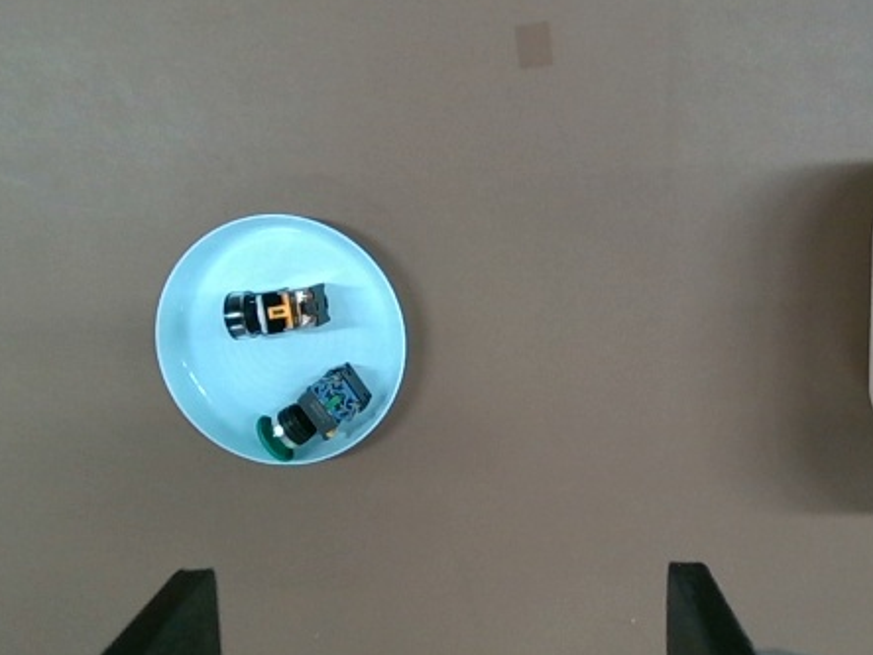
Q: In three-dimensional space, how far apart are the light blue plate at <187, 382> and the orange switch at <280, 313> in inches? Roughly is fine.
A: 4 in
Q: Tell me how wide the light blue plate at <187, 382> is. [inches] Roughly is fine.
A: 7 in
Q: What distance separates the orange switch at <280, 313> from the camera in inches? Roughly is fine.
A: 21 in
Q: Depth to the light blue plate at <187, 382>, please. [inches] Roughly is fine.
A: 22 in
